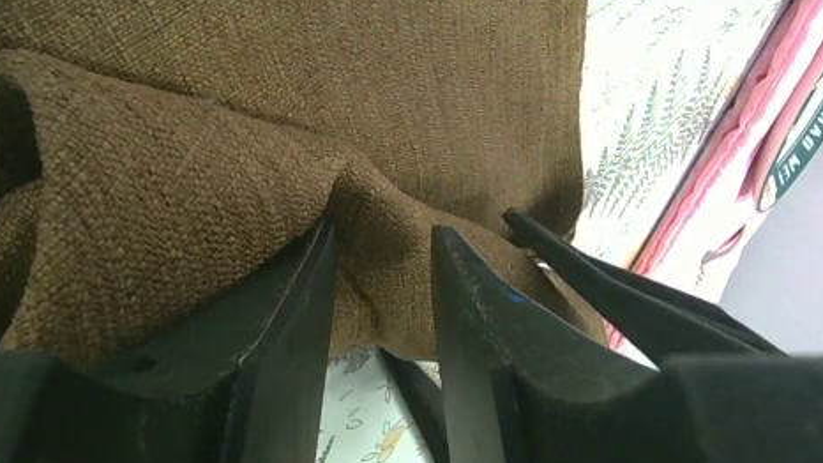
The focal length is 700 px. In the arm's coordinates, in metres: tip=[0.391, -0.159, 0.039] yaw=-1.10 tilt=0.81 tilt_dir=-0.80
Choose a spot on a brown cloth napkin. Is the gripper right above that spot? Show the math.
Brown cloth napkin: at (264, 0)
Spot straight below the gripper: (366, 227)
Offset right in the image ≈ -0.008 m
Offset up in the image ≈ 0.050 m
Image right, in the arm's axes = (cos(yaw), sin(yaw)) = (cos(-1.10), sin(-1.10)) = (0.454, -0.891)
Image up, in the arm's axes = (-sin(yaw), cos(yaw)) = (0.891, 0.454)
Move = offset right · image right + offset up · image up = -0.008 · (0.454, -0.891) + 0.050 · (0.891, 0.454) = (0.041, 0.030) m
Goal = tip + move = (0.391, -0.159) + (0.041, 0.030) = (0.432, -0.129) m
Distance to move = √(0.041² + 0.030²) = 0.051 m
Lined up (within 0.02 m)? 0.051 ≥ 0.02, so no
